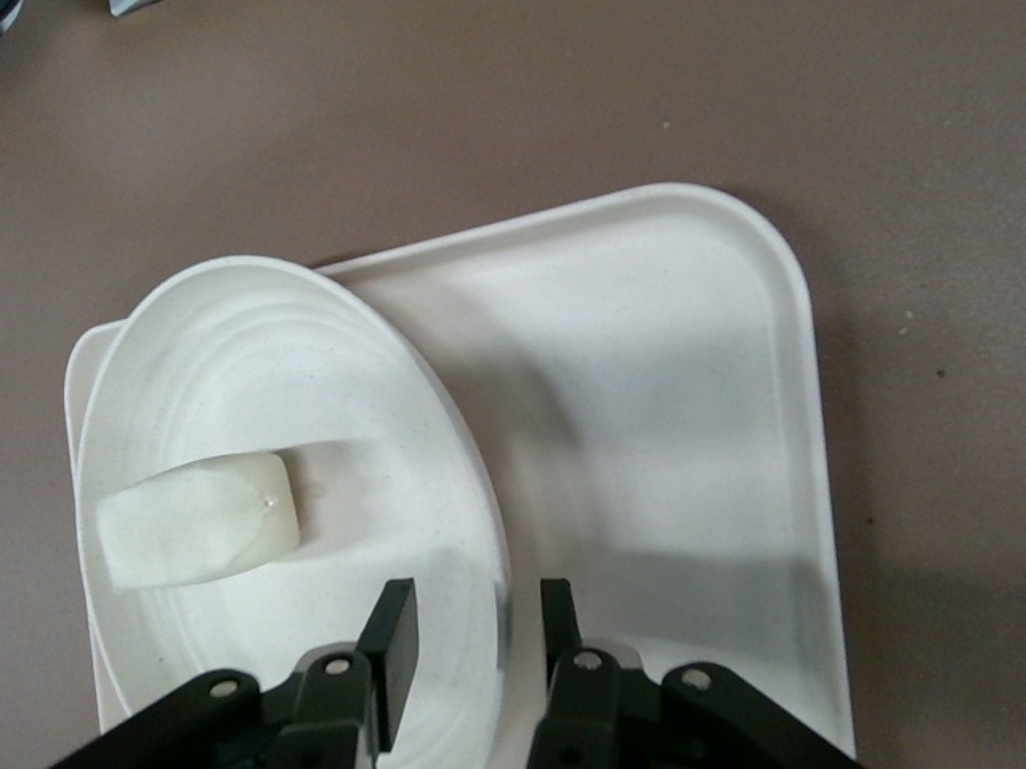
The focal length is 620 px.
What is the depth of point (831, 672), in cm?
14.3
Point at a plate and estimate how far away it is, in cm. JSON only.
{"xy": [242, 370], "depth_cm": 22.8}
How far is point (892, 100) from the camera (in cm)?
13.5
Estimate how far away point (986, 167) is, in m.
0.128
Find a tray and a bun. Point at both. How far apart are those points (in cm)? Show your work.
Tray: pixel (674, 401), depth: about 15.9 cm
Bun: pixel (199, 519), depth: about 18.0 cm
Offset across the image: about 13.8 cm
Depth offset = 18.0 - 15.9 = 2.1 cm
Distance = sqrt(offset across the image^2 + depth offset^2) = sqrt(13.8^2 + 2.1^2) = 14.0 cm
